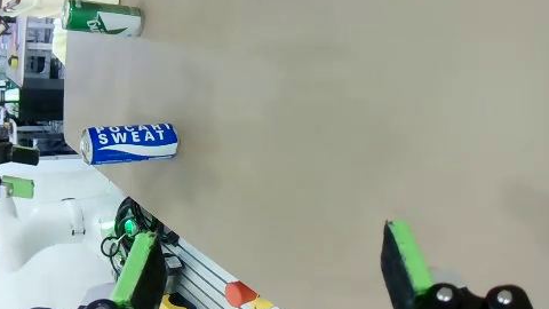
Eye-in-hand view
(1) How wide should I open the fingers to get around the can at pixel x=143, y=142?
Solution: 4.4cm.
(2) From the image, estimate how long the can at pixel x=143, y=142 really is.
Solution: 12.6cm.
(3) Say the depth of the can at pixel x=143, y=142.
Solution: 51.6cm.
